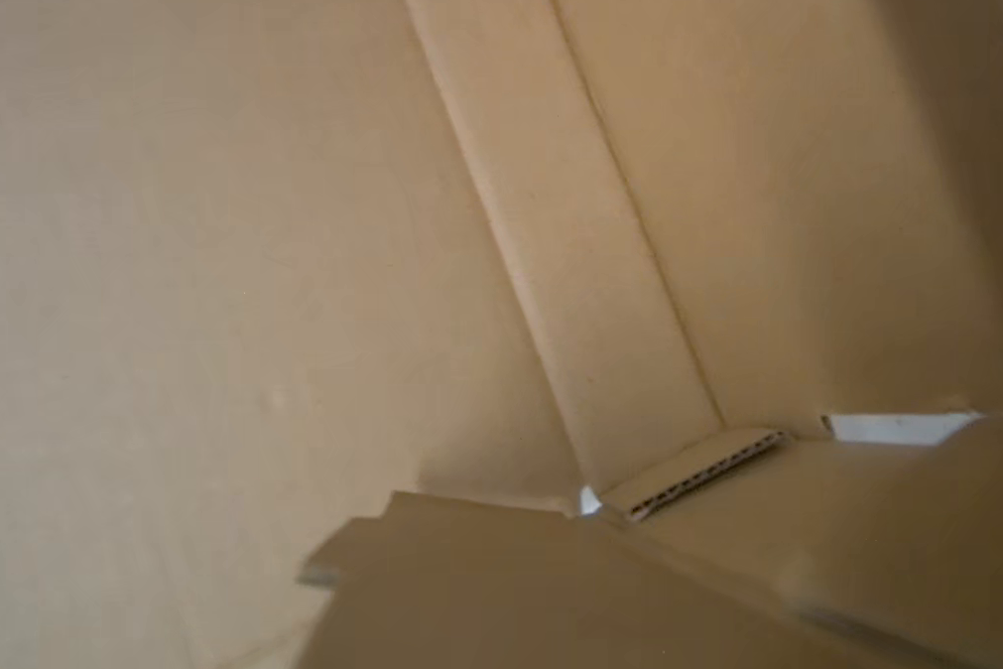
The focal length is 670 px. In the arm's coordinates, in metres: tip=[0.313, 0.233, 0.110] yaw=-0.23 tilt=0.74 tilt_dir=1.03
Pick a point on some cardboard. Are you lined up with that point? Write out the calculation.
Cardboard: at (493, 77)
Spot straight below the gripper: (519, 523)
Gap right in the image ~ -0.011 m
Gap up in the image ~ 0.123 m
Image right, in the arm's axes = (cos(yaw), sin(yaw)) = (cos(-0.23), sin(-0.23)) = (0.974, -0.228)
Image up, in the arm's axes = (-sin(yaw), cos(yaw)) = (0.228, 0.974)
Move = gap right * image right + gap up * image up = -0.011 * (0.974, -0.228) + 0.123 * (0.228, 0.974) = (0.017, 0.122) m
Target = tip + move = (0.313, 0.233) + (0.017, 0.122) = (0.330, 0.355) m
Length of the move = sqrt(0.017**2 + 0.122**2) = 0.123 m
Lined up (within 0.02 m)? 0.123 >= 0.02, so no
